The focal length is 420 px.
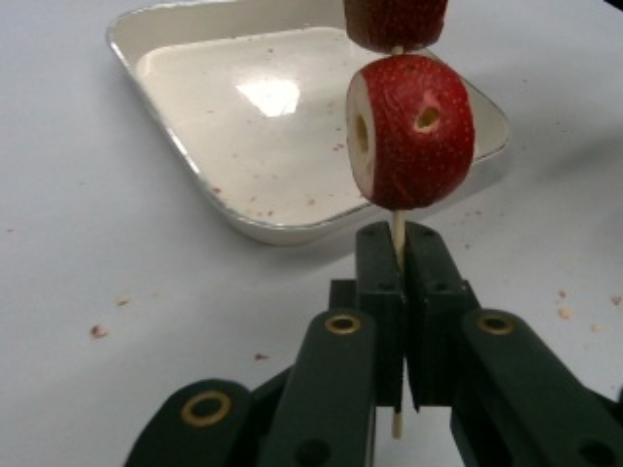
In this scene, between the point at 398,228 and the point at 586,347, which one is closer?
the point at 398,228

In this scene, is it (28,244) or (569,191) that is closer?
(28,244)

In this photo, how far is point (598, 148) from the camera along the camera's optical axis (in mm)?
230

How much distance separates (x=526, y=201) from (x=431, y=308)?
0.15 meters

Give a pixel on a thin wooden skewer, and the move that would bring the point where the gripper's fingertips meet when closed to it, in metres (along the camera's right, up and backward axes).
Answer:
[398,234], offset (-0.001, 0.007, 0.022)

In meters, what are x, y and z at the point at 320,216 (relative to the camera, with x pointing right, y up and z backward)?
(0.004, 0.006, -0.163)

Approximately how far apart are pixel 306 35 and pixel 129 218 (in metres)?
0.16

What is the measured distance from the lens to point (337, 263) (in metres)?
0.15

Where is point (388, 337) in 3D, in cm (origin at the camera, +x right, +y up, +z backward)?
(1.4, -1.9, -7.6)

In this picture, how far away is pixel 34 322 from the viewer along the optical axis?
12.7cm

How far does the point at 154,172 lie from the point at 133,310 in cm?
5.9

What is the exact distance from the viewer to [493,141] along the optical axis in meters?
0.20

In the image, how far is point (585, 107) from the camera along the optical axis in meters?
0.26

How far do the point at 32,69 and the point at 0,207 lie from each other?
0.08 metres

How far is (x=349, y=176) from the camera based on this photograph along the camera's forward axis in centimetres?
17.9

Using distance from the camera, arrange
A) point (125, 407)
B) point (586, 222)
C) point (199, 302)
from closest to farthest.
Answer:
point (125, 407)
point (199, 302)
point (586, 222)

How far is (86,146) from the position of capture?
6.78 inches

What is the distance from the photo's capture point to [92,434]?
4.36 inches
